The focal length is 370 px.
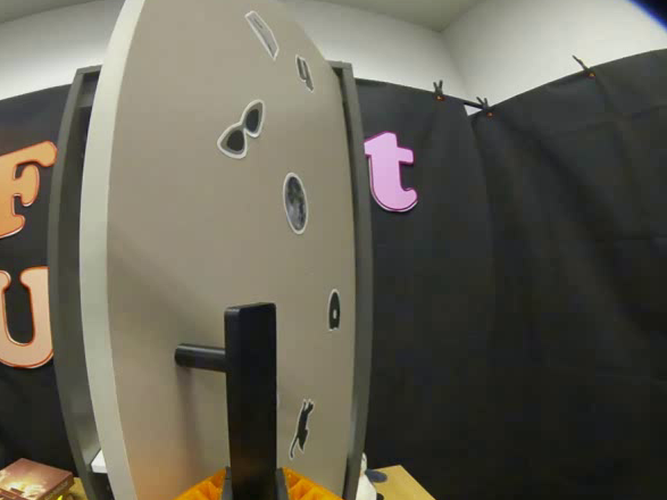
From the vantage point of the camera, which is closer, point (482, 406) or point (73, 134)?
point (73, 134)

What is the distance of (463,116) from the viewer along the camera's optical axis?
1158 millimetres

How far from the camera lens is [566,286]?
894 mm

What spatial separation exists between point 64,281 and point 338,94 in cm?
41.6

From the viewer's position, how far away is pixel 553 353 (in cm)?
88.8

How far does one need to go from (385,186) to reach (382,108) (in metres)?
0.312

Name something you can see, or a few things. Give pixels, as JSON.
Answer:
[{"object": "black bar handle", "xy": [250, 394]}]

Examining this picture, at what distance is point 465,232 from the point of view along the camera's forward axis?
1.079 metres

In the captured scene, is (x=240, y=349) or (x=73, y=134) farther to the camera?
(x=73, y=134)

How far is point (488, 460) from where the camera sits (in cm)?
95.6

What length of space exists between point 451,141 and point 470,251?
0.408 m

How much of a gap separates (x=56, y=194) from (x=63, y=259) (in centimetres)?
8.8

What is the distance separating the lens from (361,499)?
54.2 cm

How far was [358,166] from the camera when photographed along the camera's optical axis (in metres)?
0.440

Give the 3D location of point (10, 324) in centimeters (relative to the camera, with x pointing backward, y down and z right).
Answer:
(-64.5, 17.1, -78.4)

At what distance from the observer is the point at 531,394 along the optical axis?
0.917 meters

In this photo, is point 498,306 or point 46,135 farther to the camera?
point 498,306

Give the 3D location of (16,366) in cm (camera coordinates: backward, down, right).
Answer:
(-63.2, 29.8, -78.0)
